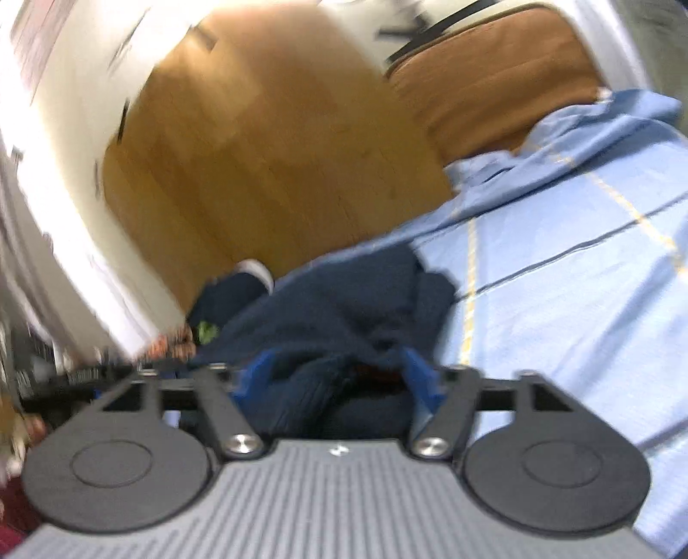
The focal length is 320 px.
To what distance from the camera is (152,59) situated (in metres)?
0.556

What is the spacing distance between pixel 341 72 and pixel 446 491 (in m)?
0.546

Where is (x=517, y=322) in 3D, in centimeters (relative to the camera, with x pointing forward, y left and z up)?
(19.0, -13.1, -3.4)

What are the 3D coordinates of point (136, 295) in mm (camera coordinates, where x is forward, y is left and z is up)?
(882, 606, -70)

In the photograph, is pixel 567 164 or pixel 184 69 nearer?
pixel 567 164

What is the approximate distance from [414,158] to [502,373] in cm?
40.0

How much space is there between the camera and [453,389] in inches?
3.04

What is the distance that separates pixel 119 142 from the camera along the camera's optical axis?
2.120 ft

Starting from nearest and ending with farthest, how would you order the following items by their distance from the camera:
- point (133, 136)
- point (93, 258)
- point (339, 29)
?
point (339, 29), point (133, 136), point (93, 258)

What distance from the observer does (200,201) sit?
63.9cm

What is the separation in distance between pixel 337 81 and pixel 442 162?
21.7cm

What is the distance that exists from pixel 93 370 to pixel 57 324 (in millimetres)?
1159

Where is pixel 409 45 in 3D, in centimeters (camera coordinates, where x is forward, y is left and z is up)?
(40.4, -13.0, 36.4)

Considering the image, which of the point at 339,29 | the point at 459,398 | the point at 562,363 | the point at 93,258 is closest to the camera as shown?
the point at 459,398

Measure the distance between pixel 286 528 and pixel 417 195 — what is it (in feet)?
1.714

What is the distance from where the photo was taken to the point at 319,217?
578 millimetres

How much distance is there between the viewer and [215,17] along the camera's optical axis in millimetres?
449

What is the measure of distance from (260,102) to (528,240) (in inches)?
19.08

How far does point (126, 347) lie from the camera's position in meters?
0.815

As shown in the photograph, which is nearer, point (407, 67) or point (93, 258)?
point (407, 67)

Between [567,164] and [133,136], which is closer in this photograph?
[567,164]

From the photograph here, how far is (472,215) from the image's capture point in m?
0.367

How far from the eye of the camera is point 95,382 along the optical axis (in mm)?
204
